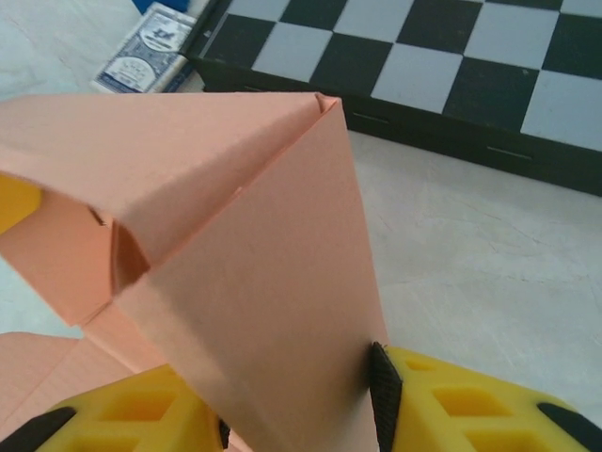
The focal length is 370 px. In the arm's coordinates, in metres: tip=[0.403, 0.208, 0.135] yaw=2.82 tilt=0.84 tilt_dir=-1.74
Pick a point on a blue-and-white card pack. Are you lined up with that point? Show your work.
Blue-and-white card pack: pixel (150, 47)
Going straight down, the gripper lands at: (302, 366)
Gap right in the picture ≈ -0.134 m
Gap up in the picture ≈ 0.238 m
Picture right, in the arm's axes = (cos(yaw), sin(yaw)) = (cos(2.82), sin(2.82)) = (-0.949, 0.316)
Picture up, in the arm's axes = (-sin(yaw), cos(yaw)) = (-0.316, -0.949)
Move = gap right × picture right + gap up × picture up = -0.134 × (-0.949, 0.316) + 0.238 × (-0.316, -0.949) = (0.052, -0.268) m
New position = tip + move = (0.403, 0.208) + (0.052, -0.268) = (0.455, -0.060) m
Length of the move = √(0.052² + (-0.268)²) = 0.273 m
Lined up (within 0.02 m)? 0.273 ≥ 0.02, so no
